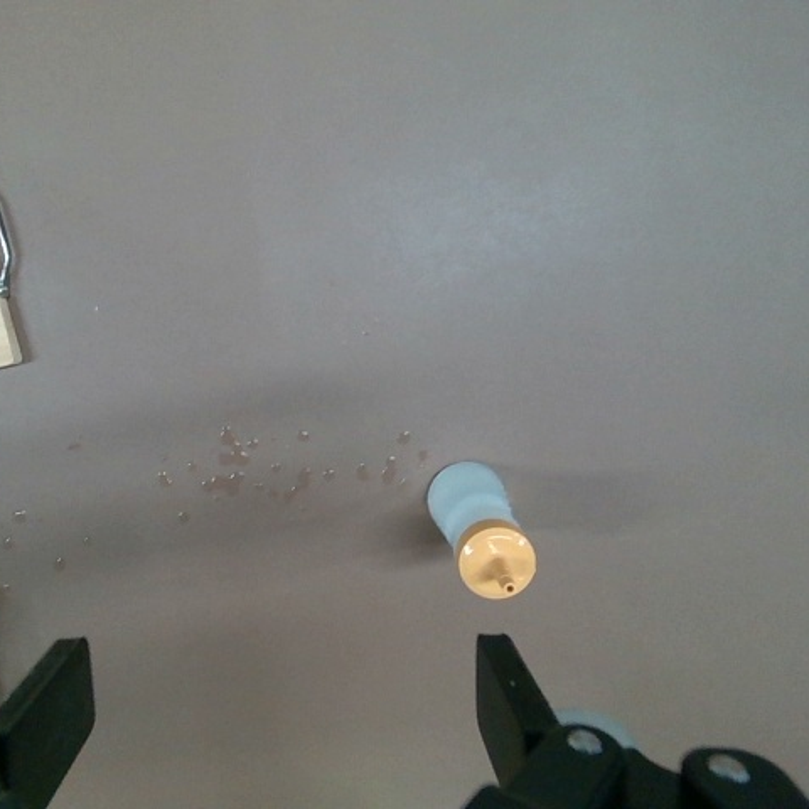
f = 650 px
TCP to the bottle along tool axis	36 cm
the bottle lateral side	right
